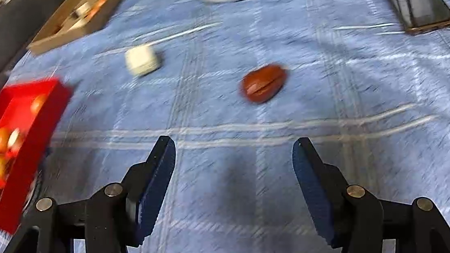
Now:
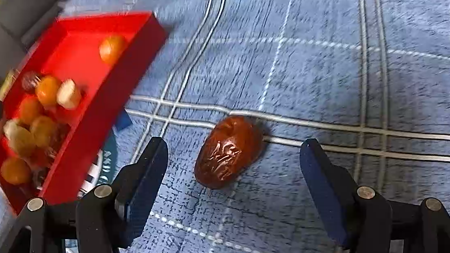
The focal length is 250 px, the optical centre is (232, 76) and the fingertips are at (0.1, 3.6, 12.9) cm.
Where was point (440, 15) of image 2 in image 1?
[247, 38]
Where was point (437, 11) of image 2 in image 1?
[244, 35]
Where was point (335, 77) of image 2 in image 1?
[160, 101]
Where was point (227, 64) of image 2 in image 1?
[101, 106]
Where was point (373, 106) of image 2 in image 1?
[179, 115]
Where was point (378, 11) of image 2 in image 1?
[200, 49]
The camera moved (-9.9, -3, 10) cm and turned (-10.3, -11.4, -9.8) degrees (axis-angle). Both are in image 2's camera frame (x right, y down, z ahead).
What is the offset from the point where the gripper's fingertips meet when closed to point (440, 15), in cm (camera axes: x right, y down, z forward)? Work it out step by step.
Same point in image 1: (247, 38)
Lens distortion: too large to triangulate
Depth ≈ 15.6 cm
Right of the camera ≈ 18.0 cm
Down from the camera ≈ -5.3 cm
Offset = (right, down, depth) − fingertips = (18.0, -5.3, 15.6) − (0.1, 3.6, 12.9) = (17.9, -8.9, 2.7) cm
If I closed now, would that point be between the fingertips? no
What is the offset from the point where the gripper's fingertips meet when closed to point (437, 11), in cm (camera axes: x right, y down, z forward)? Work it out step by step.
Same point in image 1: (244, 35)
Lens distortion: too large to triangulate
Depth ≈ 15.7 cm
Right of the camera ≈ 17.8 cm
Down from the camera ≈ -5.7 cm
Offset = (right, down, depth) − fingertips = (17.8, -5.7, 15.7) − (0.1, 3.6, 12.9) = (17.7, -9.3, 2.8) cm
If I closed now, would that point be between the fingertips? no
